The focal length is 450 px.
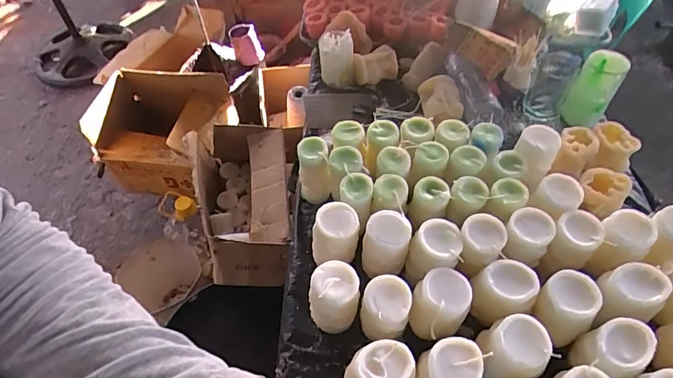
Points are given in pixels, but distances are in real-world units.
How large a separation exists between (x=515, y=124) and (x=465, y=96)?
0.125 metres

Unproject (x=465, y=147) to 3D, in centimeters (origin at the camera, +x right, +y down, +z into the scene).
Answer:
(19.8, -6.4, 69.6)

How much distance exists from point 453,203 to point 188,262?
0.842m

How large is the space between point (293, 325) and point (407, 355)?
18.9 centimetres

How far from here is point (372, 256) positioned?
2.011ft

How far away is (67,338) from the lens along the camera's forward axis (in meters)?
0.280

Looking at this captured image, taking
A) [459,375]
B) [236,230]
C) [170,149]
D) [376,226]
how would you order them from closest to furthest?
[459,375], [376,226], [236,230], [170,149]

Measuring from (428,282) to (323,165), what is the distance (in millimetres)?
237

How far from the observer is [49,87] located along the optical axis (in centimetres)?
181.1

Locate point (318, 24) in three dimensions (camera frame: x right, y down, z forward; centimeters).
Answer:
(-3.9, -36.1, 99.3)

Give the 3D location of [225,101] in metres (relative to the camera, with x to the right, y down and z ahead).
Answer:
(-0.324, -0.256, 1.330)

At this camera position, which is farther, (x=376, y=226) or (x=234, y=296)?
(x=234, y=296)

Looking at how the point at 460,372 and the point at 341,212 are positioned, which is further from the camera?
the point at 341,212

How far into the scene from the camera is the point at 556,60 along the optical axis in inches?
37.88

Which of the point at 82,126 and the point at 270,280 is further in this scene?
the point at 82,126

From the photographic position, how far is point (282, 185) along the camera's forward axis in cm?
110.2

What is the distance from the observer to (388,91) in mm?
931

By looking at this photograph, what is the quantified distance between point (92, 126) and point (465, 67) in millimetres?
988

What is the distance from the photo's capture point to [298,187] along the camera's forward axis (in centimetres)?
75.5

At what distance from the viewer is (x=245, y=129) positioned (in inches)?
46.58

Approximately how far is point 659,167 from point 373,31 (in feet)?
4.574

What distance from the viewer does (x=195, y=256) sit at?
1.232m

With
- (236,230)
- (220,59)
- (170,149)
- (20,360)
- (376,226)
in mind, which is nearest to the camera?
(20,360)
